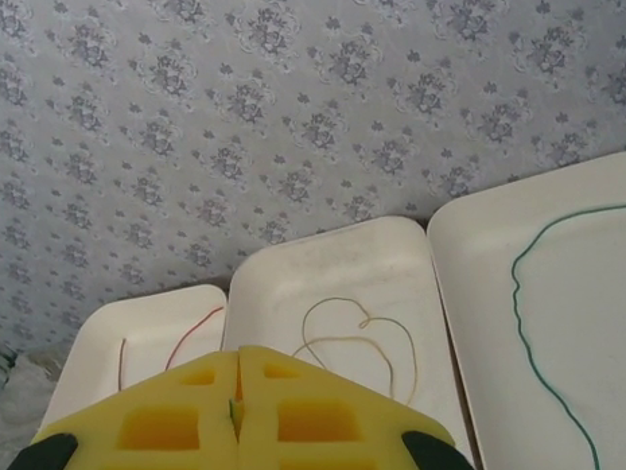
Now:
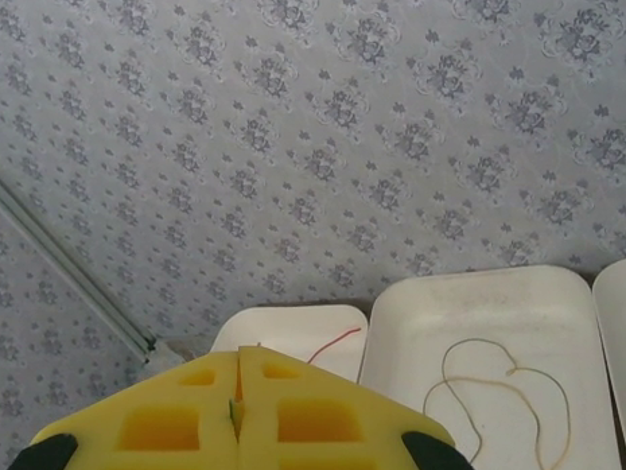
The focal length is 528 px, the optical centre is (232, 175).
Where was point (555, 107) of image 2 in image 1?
[372, 55]
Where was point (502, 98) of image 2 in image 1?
[323, 51]
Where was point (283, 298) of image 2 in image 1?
[143, 287]
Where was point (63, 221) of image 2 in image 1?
out of view
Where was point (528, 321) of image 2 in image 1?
[377, 273]
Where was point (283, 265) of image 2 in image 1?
[137, 253]
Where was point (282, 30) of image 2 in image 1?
out of view
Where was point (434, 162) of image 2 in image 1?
[269, 123]
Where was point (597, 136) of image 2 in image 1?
[413, 82]
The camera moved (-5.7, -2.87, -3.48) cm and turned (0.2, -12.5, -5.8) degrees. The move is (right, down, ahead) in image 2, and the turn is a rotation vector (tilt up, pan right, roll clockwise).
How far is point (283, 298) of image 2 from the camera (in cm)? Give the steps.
Same point in image 1: (143, 287)
Lens distortion: small
With the camera's turn undone = (143, 287) rotated by (-0.2, 12.5, 5.8) degrees = (248, 284)
Shift in x = 248 − 283 = -35 px
Pixels from centre = 248 − 232 = 16 px
Depth = (focal length × move right − pixels from centre × move ahead) ÷ shift = (528 × (-5.7) − 16 × (-3.48)) ÷ (-35) = (-3009.6 − (-55.68)) ÷ (-35) = -2953.92 ÷ (-35) = 84.4 cm
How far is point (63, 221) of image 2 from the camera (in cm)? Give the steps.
Same point in image 1: out of view, so can't triangulate
Estimated depth ≈ 91.8 cm
